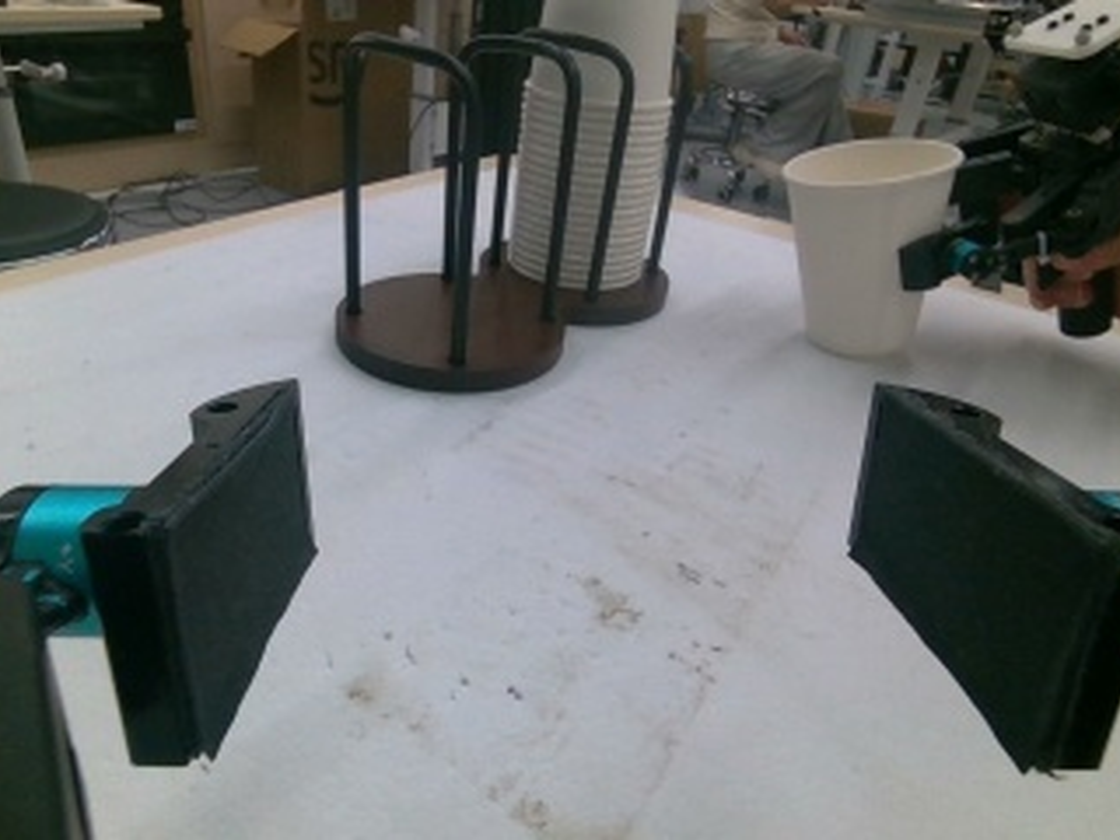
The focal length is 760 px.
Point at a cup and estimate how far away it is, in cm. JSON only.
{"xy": [894, 204], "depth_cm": 34.1}
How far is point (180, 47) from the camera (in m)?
2.60
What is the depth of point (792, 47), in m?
2.93
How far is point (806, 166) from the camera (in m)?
0.39
